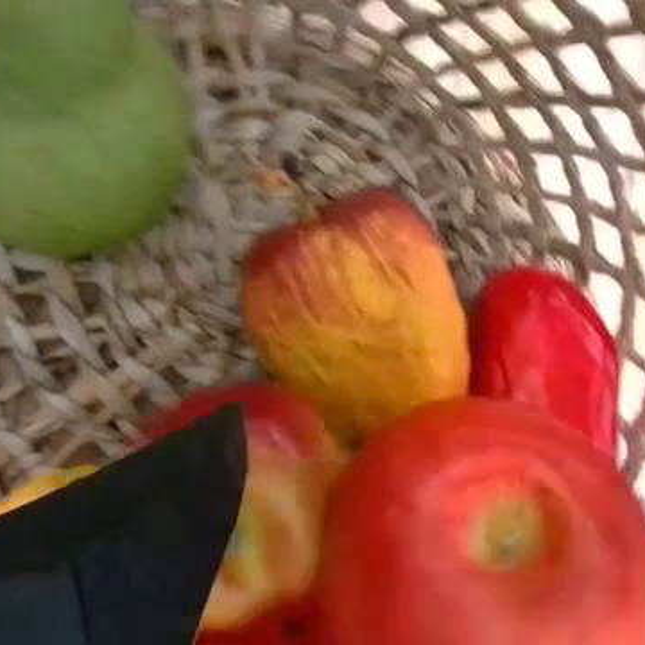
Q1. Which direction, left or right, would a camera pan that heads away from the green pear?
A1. right

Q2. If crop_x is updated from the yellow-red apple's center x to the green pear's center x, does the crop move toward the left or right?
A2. left

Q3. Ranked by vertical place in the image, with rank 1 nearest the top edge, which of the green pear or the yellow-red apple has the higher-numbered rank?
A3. the yellow-red apple

